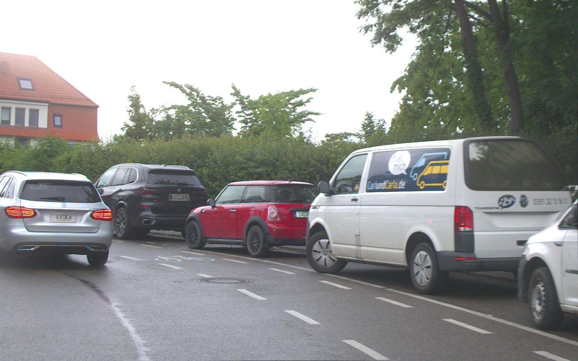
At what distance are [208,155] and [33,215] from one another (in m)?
14.8

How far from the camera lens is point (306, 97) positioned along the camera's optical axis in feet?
121

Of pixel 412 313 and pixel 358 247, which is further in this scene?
pixel 358 247

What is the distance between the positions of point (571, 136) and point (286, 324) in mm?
10741

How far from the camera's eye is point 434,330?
1063cm

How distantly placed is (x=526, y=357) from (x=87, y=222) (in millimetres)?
7800

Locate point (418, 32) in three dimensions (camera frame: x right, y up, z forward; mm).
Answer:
(2953, 3222, 23125)

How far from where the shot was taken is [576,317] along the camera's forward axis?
965 cm

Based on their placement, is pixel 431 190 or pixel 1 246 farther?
pixel 1 246

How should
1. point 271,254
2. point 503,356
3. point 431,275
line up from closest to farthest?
1. point 503,356
2. point 431,275
3. point 271,254

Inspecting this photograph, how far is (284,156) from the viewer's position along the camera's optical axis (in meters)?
25.9

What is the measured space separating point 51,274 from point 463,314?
6495mm

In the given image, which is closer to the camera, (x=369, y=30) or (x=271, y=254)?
(x=271, y=254)

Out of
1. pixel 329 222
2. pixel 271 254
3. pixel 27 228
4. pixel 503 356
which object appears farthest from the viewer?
pixel 271 254

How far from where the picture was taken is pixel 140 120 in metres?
37.8

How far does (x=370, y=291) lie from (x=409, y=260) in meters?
0.88

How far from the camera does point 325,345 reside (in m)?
9.52

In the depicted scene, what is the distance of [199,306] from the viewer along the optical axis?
39.6 ft

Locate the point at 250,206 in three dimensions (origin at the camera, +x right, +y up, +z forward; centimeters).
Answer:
(-68, -56, 1946)

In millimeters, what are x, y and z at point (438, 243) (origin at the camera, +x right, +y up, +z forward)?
(1892, -822, 12856)

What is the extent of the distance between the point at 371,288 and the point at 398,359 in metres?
5.91

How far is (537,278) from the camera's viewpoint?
414 inches

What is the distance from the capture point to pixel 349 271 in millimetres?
15663
